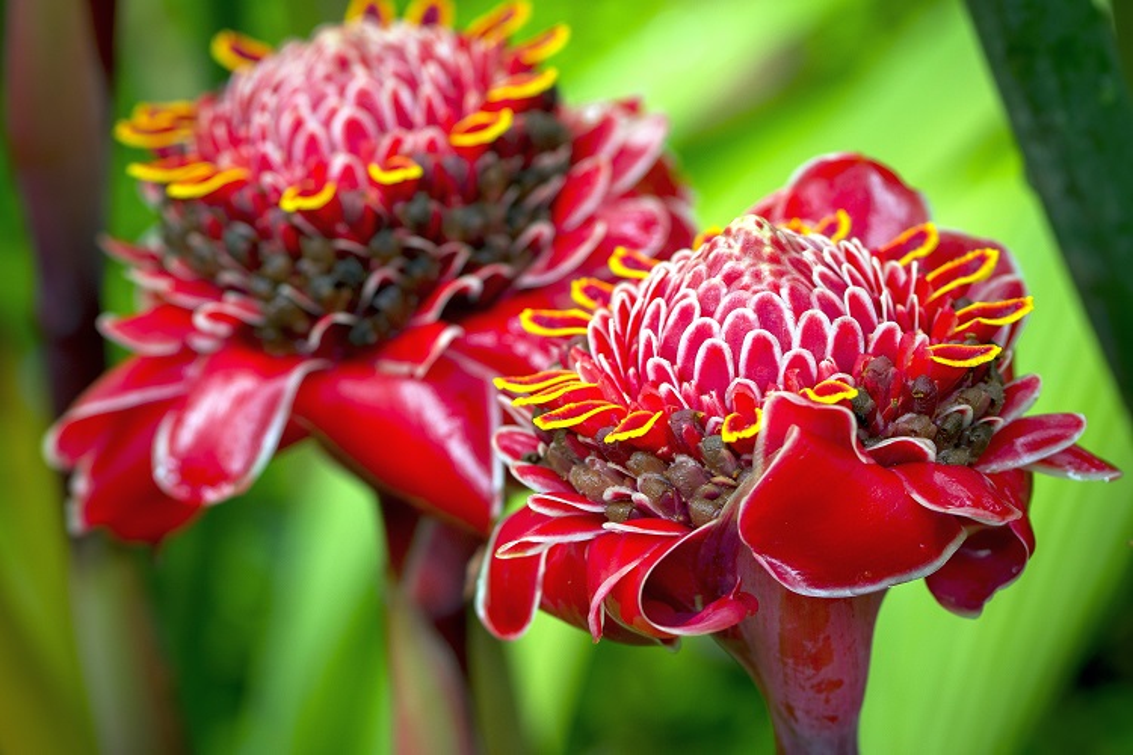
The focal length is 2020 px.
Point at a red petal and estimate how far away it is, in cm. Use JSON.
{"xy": [840, 521], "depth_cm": 40.1}
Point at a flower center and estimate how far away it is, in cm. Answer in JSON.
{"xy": [754, 348], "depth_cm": 42.7}
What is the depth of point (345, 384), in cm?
55.5
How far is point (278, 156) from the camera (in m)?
0.571
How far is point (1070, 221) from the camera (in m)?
0.485
